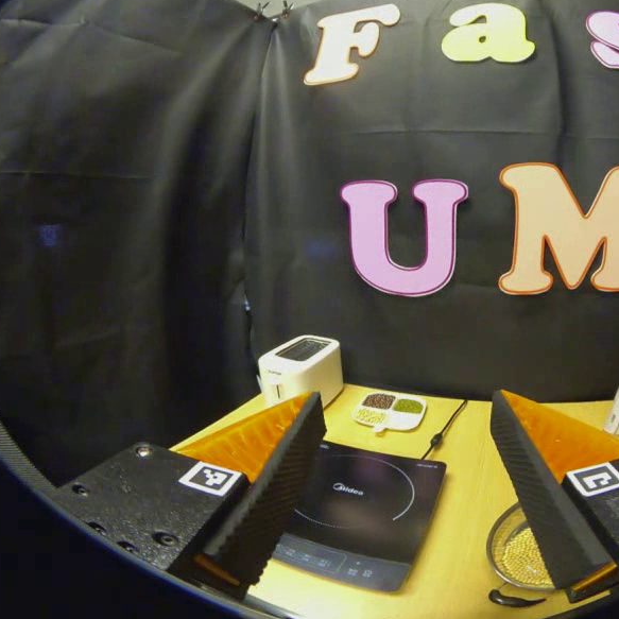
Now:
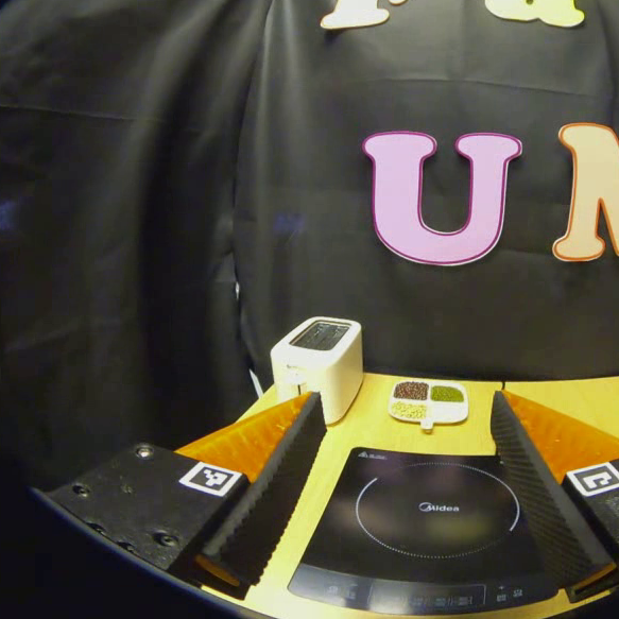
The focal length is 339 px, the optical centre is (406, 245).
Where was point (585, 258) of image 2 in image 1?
[532, 291]
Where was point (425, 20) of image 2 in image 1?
[388, 71]
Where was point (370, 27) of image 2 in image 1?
[343, 81]
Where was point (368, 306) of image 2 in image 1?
[352, 327]
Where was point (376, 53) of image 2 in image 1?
[348, 107]
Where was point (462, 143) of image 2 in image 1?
[417, 190]
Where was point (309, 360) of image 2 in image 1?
[287, 369]
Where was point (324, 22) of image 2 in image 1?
[306, 79]
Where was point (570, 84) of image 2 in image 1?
[519, 122]
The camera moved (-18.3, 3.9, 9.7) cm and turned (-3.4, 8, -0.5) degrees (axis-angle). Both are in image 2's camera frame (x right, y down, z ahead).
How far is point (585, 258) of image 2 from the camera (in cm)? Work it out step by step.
In image 1: (532, 291)
Lens distortion: too large to triangulate
Depth by eye ≈ 60.5 cm
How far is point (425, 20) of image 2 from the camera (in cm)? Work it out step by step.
In image 1: (388, 71)
Lens distortion: too large to triangulate
Depth by eye ≈ 60.4 cm
